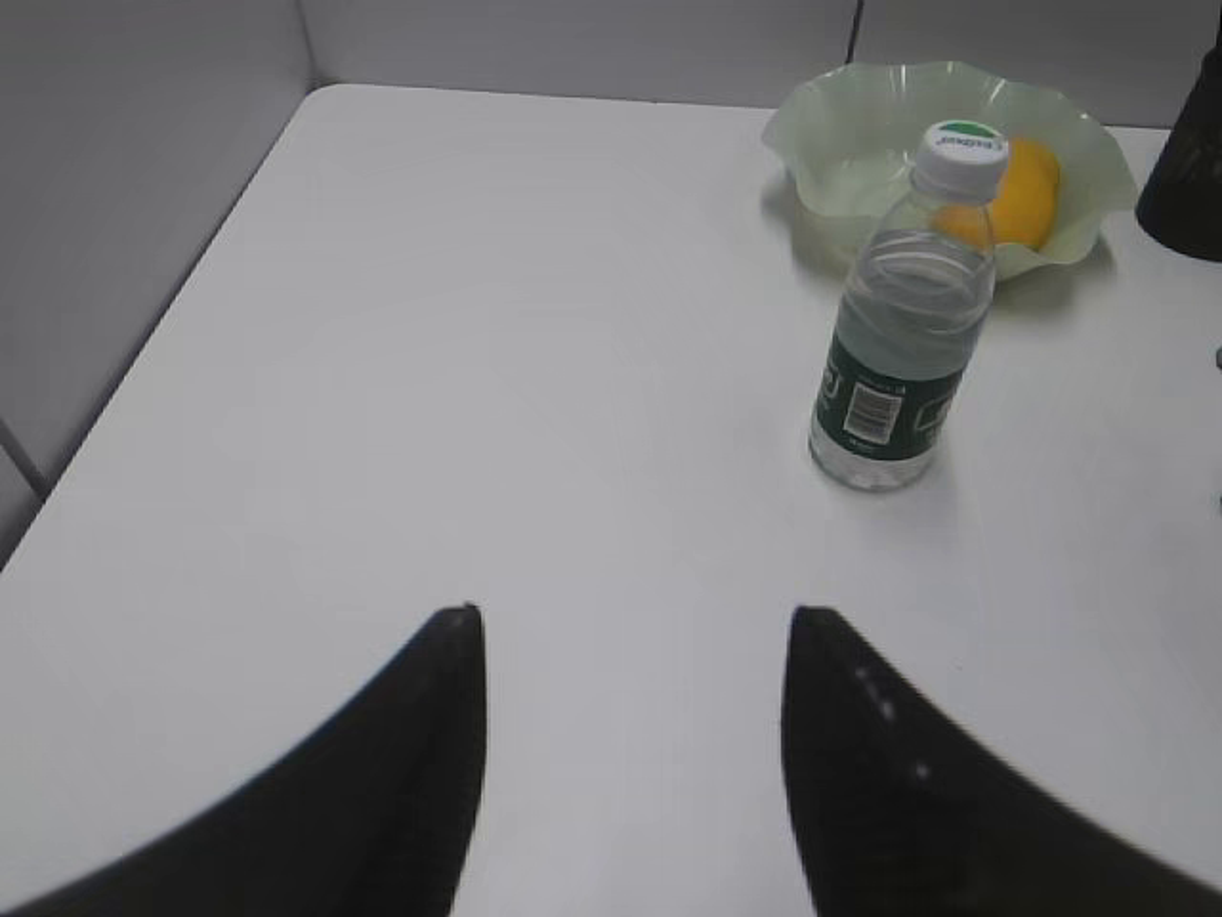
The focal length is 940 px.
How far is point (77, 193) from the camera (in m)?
0.449
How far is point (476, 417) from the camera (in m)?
0.481
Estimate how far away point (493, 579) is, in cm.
41.5
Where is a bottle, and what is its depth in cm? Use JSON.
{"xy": [919, 291], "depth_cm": 37.2}
